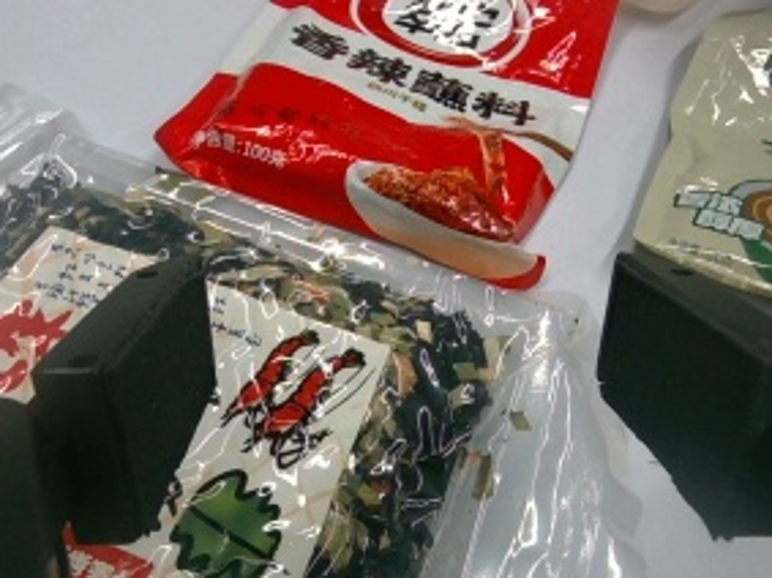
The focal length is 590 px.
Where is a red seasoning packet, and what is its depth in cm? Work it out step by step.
Pixel: (388, 110)
Edges: (236, 52), (575, 146)
Span in pixels = sqrt((575 - 236)**2 + (146 - 52)**2) = 352 px
Actual span ~ 15.3 cm
Depth = focal length * actual span / span in pixels = 590 * 15.3 / 352 = 25.6 cm
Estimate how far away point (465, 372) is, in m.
0.184
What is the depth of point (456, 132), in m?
0.232
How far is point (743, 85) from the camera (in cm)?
27.6
